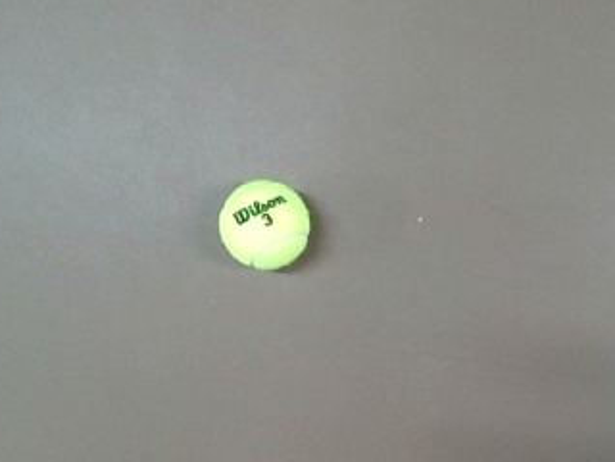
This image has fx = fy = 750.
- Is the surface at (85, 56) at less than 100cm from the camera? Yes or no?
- Yes.
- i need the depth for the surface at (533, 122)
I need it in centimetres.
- I'd estimate 60.8cm.
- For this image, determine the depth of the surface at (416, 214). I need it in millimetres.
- The depth is 616mm.
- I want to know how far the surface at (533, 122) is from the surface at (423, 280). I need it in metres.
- About 0.158m.
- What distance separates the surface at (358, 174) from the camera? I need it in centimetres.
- Looks like 62.2cm.
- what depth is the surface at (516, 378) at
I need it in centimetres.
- 60.4cm from the camera.
